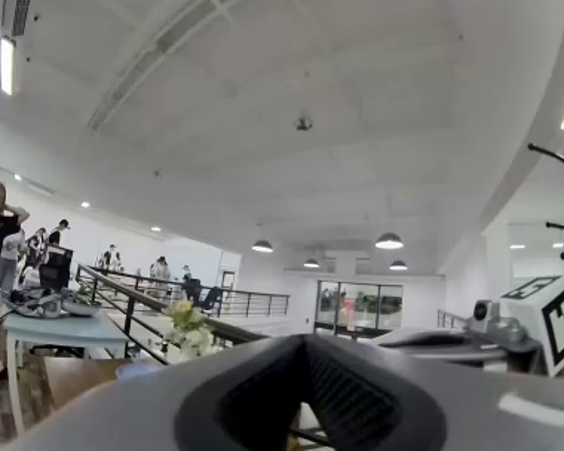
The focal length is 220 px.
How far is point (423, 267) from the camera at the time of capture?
566.3cm

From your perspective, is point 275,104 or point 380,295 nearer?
point 275,104

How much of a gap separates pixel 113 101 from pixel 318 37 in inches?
122.04

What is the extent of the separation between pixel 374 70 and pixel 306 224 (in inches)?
184.90

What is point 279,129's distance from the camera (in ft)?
11.312

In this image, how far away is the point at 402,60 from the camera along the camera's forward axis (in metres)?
1.952

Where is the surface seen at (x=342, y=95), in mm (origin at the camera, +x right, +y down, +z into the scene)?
(770, -1720, 2629)

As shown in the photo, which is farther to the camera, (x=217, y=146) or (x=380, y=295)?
(x=380, y=295)

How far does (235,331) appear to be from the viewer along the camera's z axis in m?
1.094

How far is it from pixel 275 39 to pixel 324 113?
1.236 m

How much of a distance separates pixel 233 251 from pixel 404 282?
5.053m

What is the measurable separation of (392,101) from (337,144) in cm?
115.8

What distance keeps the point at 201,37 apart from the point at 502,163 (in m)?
3.246

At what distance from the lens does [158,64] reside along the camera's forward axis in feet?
7.097

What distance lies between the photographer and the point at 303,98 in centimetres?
279.8

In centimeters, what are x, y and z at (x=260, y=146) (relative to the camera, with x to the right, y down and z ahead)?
(-39.7, -143.7, 390.4)

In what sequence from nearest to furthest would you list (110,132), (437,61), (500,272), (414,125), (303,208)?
1. (437,61)
2. (500,272)
3. (414,125)
4. (110,132)
5. (303,208)

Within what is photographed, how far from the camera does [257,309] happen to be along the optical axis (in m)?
6.298

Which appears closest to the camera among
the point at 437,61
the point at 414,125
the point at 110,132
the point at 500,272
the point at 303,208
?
the point at 437,61

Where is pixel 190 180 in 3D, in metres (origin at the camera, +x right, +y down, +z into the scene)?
(-2.276, -1.127, 5.328)

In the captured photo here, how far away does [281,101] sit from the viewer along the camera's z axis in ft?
9.548

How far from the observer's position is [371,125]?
298.2 centimetres
